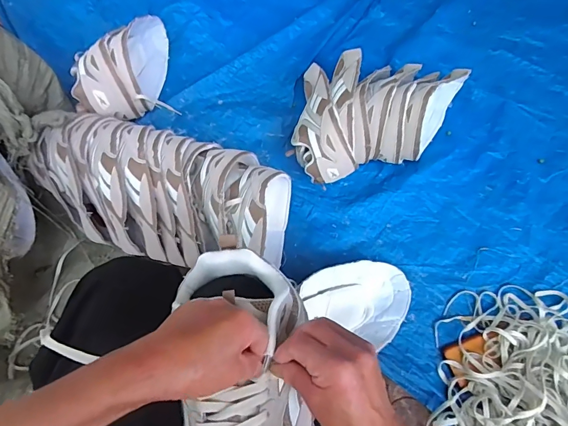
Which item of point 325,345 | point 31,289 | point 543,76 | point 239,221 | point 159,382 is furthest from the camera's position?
point 543,76

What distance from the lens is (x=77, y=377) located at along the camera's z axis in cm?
22.7

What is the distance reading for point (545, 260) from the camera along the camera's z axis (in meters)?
0.72

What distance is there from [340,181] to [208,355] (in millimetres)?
591

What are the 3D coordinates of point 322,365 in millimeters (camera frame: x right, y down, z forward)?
(27, 106, 269)

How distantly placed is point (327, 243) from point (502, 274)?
329mm

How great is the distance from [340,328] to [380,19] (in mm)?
863

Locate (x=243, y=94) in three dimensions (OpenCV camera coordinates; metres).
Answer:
(-0.091, -0.266, 0.874)

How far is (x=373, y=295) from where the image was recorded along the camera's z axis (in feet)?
2.28

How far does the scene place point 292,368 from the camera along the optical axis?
305 mm

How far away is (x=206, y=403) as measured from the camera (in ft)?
1.04

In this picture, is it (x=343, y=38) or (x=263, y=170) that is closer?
(x=263, y=170)

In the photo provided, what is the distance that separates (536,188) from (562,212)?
0.07 m

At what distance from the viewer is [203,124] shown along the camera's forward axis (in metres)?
0.84

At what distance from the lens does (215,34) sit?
0.92m

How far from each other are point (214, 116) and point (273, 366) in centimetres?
64.3

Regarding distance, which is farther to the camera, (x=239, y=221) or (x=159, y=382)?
(x=239, y=221)

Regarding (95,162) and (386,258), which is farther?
(386,258)

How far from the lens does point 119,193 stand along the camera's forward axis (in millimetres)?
642

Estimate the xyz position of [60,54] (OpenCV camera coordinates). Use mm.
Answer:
(-508, -360, 878)

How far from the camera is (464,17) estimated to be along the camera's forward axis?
36.37 inches

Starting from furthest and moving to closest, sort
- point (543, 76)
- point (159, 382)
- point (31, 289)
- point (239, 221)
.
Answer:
point (543, 76) → point (31, 289) → point (239, 221) → point (159, 382)

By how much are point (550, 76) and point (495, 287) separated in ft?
1.65
